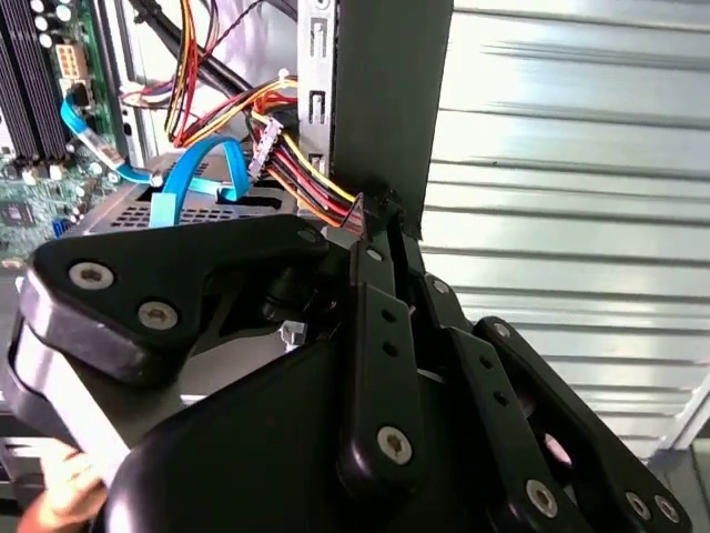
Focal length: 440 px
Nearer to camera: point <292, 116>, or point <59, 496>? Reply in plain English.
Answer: Point <292, 116> is nearer.
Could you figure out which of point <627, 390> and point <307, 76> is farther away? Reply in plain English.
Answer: Point <627, 390>.
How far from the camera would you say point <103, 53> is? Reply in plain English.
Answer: Approximately 283 mm.
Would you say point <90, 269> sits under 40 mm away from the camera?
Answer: no
